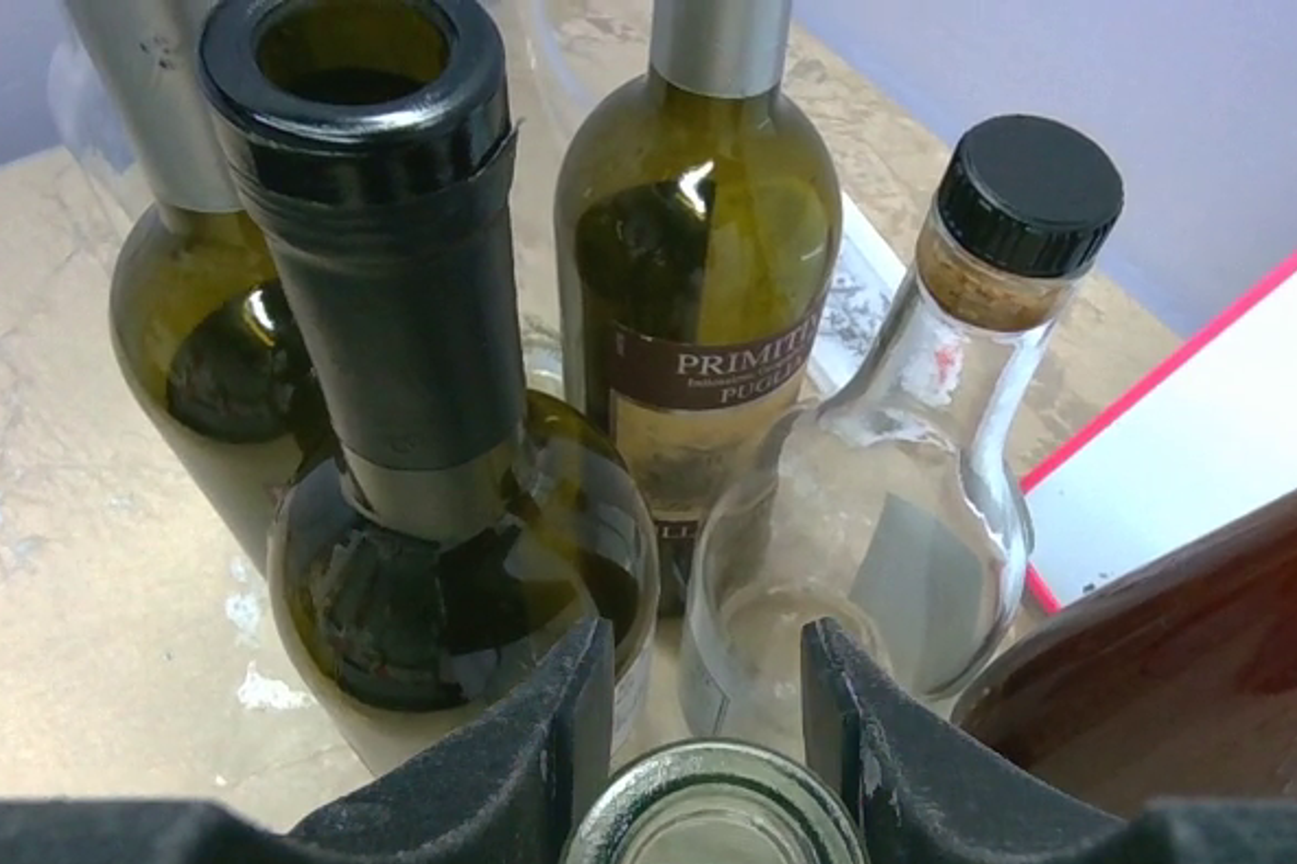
[request] the black cap at pixel x=1026, y=197, width
[reply] It measures about 27 mm.
[request] Can you estimate how far the wine bottle at pixel x=698, y=206 is from the dark bottle at pixel x=1265, y=661?
[reply] They're about 146 mm apart.
[request] Estimate depth: the dark bottle at pixel x=1265, y=661.
[reply] I'd estimate 161 mm.
[request] What is the depth value of the black cap at pixel x=1026, y=197?
[reply] Depth: 147 mm.
